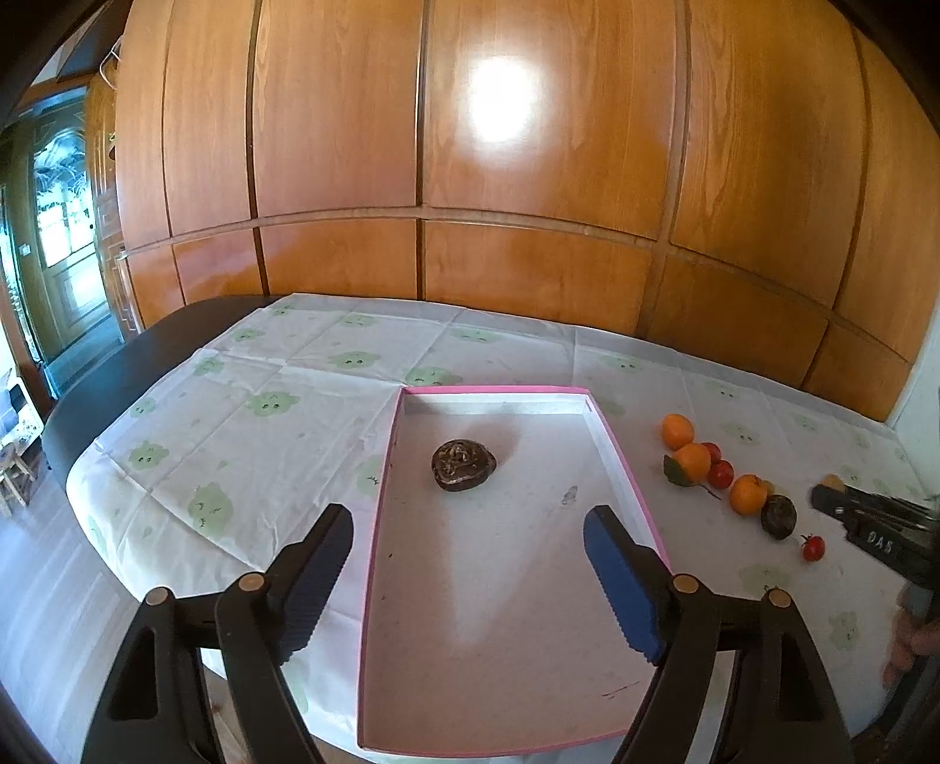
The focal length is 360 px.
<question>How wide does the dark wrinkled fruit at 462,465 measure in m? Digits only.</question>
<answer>0.048</answer>
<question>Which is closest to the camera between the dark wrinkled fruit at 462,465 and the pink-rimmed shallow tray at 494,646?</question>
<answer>pink-rimmed shallow tray</answer>
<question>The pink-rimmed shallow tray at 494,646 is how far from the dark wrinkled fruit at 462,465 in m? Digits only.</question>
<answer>0.135</answer>
